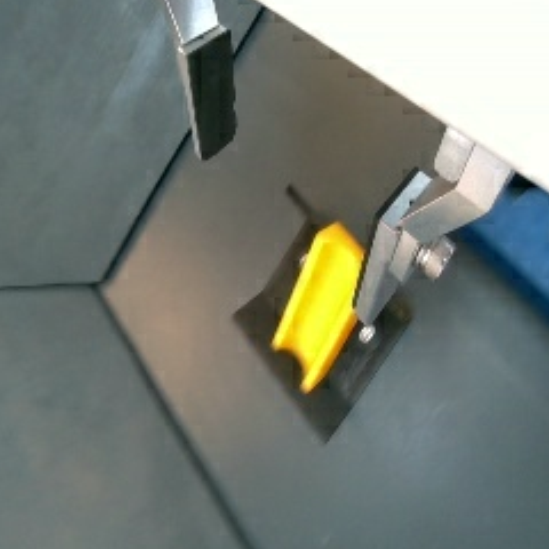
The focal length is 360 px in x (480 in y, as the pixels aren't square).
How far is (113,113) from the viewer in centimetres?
39.0

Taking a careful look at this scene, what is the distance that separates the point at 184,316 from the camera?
0.40 m

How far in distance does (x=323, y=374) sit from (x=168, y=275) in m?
0.20

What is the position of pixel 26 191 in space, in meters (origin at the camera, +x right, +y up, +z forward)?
(-0.279, 0.070, 0.393)

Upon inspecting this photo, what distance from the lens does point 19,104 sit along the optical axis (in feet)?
1.21

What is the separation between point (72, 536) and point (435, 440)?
326 mm

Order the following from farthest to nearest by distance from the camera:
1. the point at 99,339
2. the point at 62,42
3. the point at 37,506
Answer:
the point at 99,339 → the point at 62,42 → the point at 37,506

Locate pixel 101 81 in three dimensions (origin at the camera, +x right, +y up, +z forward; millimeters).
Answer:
(-186, 156, 380)

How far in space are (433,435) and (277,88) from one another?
0.30m

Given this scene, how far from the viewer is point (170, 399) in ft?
1.29

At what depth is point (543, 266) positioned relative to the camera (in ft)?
0.80

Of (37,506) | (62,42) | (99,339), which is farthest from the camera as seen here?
(99,339)

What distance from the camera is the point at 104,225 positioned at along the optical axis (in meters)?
0.42

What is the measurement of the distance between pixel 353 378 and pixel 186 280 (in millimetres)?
199

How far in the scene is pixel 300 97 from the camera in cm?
37.5

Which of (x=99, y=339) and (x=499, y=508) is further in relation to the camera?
(x=99, y=339)

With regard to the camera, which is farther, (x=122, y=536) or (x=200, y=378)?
(x=200, y=378)

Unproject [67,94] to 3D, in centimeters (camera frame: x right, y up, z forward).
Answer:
(-22.2, 14.5, 37.7)

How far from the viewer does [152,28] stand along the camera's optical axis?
377 mm

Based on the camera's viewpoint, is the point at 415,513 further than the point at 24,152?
No

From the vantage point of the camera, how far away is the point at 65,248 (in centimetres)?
41.8

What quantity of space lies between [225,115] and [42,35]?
32.3cm

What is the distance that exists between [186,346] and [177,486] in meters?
0.11
